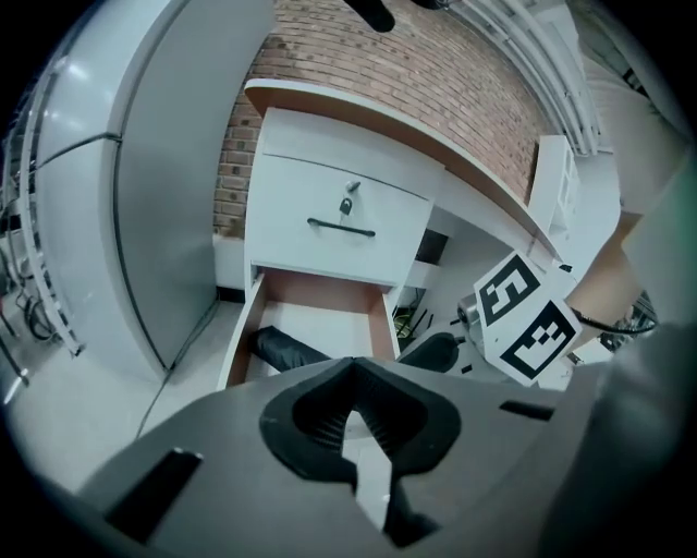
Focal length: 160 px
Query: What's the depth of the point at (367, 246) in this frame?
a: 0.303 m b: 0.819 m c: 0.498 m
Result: a
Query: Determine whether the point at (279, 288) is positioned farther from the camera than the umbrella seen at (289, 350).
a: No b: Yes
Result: b
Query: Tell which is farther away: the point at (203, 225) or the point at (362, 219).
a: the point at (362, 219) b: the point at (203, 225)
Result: b
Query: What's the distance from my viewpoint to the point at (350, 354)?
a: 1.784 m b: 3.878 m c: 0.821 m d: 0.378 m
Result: d
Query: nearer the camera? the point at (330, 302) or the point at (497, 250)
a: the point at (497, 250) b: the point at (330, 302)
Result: b
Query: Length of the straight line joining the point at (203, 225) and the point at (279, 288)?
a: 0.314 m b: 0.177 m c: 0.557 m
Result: c
